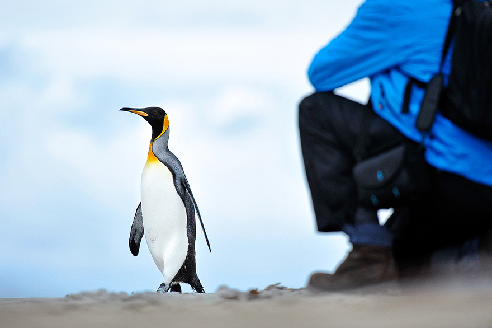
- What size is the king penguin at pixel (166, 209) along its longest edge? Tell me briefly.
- Maybe 0.82 m.
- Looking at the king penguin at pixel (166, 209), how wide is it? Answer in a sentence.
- I'd put it at 0.28 m.
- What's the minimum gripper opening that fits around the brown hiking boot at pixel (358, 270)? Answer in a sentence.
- It's about 0.12 m across.
